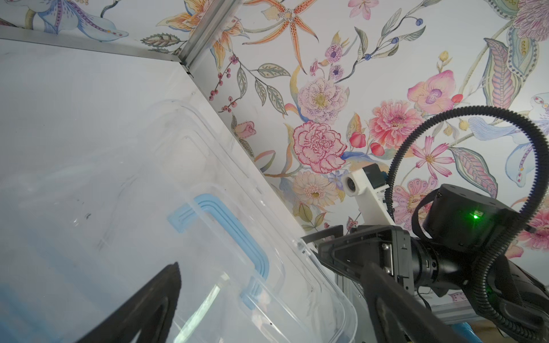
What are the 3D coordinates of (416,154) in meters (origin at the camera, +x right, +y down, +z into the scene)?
(0.362, -0.028, 0.481)

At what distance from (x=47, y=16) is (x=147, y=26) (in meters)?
0.159

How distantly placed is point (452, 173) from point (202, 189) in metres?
0.583

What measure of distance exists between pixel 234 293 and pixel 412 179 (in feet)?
1.625

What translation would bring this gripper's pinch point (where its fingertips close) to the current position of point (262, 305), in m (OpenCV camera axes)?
(-0.016, 0.174, 0.239)

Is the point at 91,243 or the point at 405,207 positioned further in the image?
the point at 405,207

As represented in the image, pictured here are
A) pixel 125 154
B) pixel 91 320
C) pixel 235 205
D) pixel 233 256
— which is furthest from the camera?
pixel 235 205

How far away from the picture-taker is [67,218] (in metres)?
0.204

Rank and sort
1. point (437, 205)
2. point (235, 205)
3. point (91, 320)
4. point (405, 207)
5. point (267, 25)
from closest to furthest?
point (91, 320)
point (437, 205)
point (235, 205)
point (267, 25)
point (405, 207)

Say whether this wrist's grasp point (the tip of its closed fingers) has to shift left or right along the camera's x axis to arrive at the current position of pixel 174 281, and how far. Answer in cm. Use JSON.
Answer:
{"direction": "left", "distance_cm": 4.5}

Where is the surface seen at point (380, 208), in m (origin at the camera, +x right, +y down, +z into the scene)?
(0.140, 0.051, 0.248)

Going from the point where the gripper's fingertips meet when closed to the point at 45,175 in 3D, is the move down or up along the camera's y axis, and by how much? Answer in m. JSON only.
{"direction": "up", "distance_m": 0.042}

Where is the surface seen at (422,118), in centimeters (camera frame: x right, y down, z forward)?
(35.2, -10.6, 45.0)

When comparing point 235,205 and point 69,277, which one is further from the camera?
point 235,205

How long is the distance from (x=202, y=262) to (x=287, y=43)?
1.605 ft

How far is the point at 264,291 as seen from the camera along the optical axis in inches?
13.75

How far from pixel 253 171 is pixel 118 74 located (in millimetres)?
327

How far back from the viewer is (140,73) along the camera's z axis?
0.381 metres

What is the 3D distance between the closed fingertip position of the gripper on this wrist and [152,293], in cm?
5.0

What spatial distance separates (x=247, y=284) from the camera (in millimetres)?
331

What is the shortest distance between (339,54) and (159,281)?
1.722ft

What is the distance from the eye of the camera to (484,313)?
213 mm

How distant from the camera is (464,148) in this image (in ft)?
1.464

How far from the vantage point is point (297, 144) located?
0.562m

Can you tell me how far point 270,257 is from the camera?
1.333ft

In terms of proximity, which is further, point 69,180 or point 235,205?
point 235,205

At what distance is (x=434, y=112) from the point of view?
43.9 centimetres
